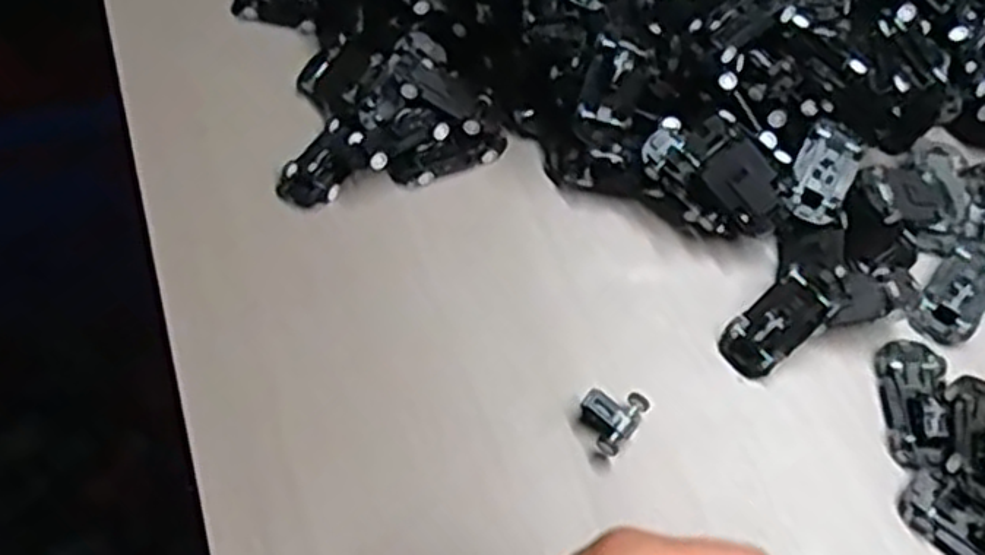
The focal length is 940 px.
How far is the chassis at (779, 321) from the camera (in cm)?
46.3
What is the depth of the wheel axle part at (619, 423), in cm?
44.1
